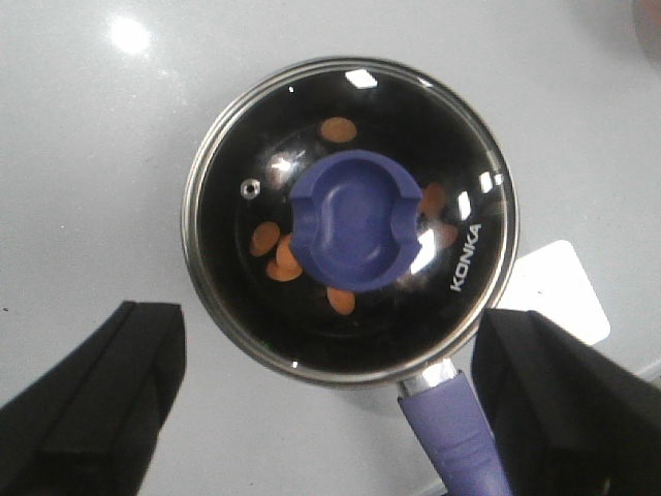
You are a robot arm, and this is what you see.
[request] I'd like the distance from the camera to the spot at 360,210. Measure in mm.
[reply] 224 millimeters
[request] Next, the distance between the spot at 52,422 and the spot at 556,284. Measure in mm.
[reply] 346 millimeters
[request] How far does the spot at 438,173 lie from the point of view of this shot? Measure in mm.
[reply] 294 millimeters
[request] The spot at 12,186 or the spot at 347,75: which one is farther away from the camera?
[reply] the spot at 12,186
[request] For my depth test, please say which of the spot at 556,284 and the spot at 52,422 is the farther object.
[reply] the spot at 556,284
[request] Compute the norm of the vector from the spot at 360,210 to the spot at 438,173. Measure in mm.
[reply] 88 millimeters
